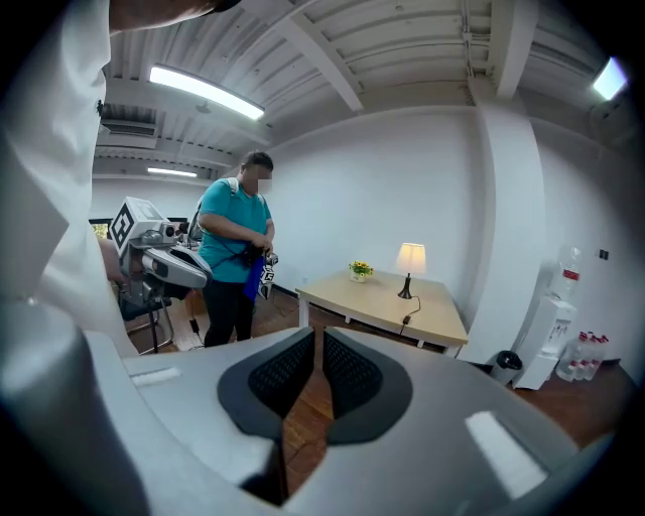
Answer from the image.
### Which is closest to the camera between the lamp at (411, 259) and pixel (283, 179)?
the lamp at (411, 259)

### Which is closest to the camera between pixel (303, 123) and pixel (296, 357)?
pixel (296, 357)

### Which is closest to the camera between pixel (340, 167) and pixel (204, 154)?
pixel (340, 167)

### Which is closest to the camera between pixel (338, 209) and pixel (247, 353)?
pixel (247, 353)

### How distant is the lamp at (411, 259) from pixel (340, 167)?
4.9 ft

